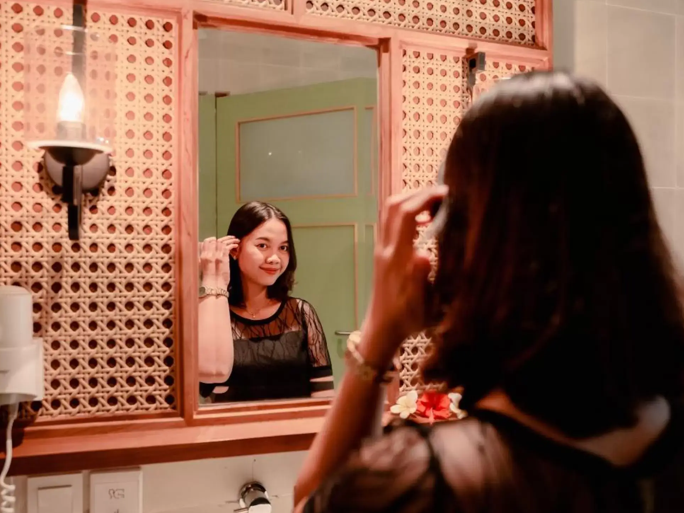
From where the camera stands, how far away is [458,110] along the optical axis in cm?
113

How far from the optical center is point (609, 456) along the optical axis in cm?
50

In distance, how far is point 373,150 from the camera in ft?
3.55

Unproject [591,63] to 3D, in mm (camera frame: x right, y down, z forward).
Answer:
(520, -404, 1282)

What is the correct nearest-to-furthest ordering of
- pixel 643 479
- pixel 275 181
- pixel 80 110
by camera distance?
pixel 643 479 → pixel 80 110 → pixel 275 181

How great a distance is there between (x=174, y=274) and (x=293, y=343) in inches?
9.8

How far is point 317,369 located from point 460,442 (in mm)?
593

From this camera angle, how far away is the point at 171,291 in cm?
94

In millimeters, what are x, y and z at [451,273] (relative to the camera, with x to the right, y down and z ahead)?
(102, 16, 563)

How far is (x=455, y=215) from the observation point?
1.83 ft

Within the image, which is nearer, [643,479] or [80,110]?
[643,479]

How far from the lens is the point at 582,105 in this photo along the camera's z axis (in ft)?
1.68

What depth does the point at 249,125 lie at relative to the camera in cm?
101

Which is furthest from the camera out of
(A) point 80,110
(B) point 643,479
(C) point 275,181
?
(C) point 275,181

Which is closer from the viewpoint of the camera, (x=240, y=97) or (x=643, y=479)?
(x=643, y=479)

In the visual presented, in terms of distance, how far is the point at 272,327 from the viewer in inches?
41.0

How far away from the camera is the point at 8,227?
0.85 metres

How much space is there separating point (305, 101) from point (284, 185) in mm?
156

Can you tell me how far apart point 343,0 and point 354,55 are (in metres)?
0.09

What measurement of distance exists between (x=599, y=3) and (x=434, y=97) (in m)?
0.48

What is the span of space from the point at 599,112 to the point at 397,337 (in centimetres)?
27

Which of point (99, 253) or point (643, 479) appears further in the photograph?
point (99, 253)

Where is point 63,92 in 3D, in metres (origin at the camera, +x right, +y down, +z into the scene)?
(-0.41, -0.24, 0.85)
